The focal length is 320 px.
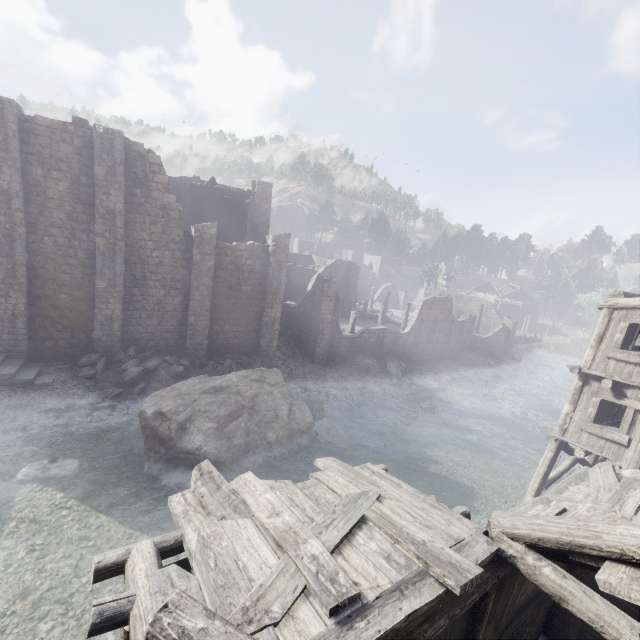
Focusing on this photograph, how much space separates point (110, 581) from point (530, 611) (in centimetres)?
1070

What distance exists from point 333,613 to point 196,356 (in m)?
20.0

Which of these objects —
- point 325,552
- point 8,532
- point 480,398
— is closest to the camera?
point 325,552

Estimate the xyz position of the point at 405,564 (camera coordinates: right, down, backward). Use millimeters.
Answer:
(1126, 3220, -4215)

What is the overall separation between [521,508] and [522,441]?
20004mm

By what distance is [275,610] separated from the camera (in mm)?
3414

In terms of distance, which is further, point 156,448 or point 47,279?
point 47,279

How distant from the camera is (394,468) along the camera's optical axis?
16.5 metres

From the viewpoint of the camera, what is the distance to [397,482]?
20.9 ft

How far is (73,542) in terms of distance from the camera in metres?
9.76

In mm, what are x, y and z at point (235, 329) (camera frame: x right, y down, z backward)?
(-6007, 675, -22750)

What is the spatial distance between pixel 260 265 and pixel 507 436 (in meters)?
21.1

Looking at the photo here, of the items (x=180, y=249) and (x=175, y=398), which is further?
(x=180, y=249)

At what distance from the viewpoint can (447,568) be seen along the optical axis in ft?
13.2

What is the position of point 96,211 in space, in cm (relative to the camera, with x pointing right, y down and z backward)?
(-1200, -583, -1719)

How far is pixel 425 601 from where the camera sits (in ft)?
12.5

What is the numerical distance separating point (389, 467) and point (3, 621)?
1428 cm

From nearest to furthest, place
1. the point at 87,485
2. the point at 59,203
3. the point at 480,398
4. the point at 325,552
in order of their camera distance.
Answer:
the point at 325,552 → the point at 87,485 → the point at 59,203 → the point at 480,398

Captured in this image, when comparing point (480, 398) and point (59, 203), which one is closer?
point (59, 203)

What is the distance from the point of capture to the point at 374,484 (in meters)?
6.20

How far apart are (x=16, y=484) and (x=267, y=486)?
38.0 feet

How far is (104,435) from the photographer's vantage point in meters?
14.6

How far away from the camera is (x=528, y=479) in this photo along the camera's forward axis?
57.6 ft
